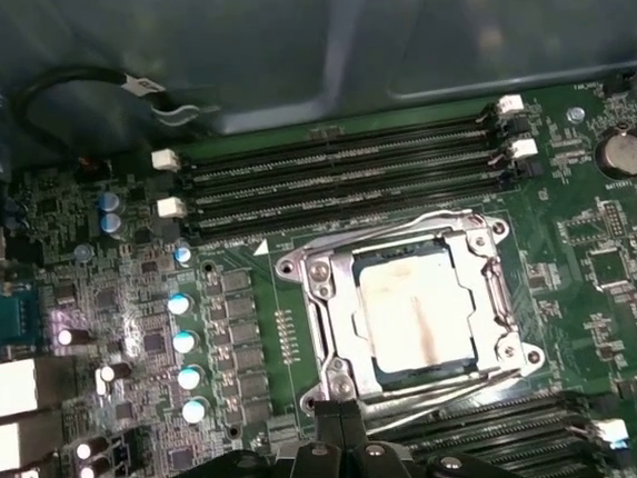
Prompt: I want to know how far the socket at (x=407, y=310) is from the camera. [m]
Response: 0.177 m.

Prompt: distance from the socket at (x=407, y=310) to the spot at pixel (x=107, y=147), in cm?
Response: 14.2 cm.

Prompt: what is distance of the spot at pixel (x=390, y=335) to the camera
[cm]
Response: 17.4 cm.

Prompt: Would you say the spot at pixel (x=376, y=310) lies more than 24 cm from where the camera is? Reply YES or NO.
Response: NO.

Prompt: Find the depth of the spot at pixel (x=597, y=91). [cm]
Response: 21.3 cm.

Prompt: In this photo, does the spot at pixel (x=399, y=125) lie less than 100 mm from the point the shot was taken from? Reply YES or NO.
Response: NO.

